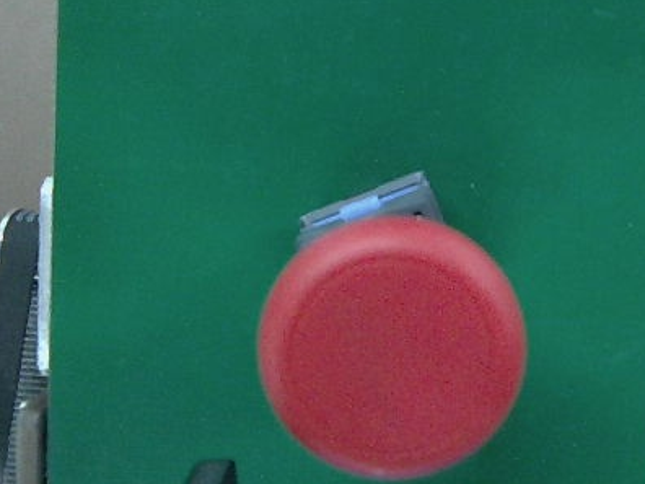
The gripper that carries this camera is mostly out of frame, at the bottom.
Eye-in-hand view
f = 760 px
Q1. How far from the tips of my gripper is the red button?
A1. 4.5 centimeters

